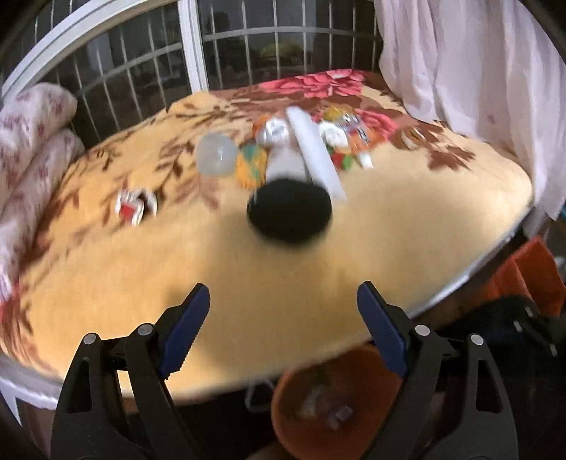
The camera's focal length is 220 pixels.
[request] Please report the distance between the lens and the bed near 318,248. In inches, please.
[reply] 6.7 in
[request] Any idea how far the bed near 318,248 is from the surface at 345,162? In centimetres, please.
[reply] 16.3 cm
